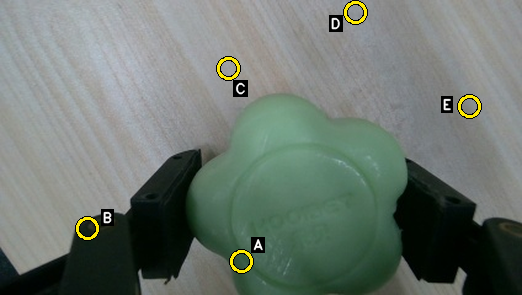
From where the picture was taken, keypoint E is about 10.1 centimeters away.
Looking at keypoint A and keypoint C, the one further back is keypoint C.
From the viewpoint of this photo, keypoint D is 9.8 centimeters away.
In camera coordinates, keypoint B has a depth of 6.2 centimeters.
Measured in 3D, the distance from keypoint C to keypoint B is 6.9 centimeters.
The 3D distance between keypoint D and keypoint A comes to 9.3 centimeters.
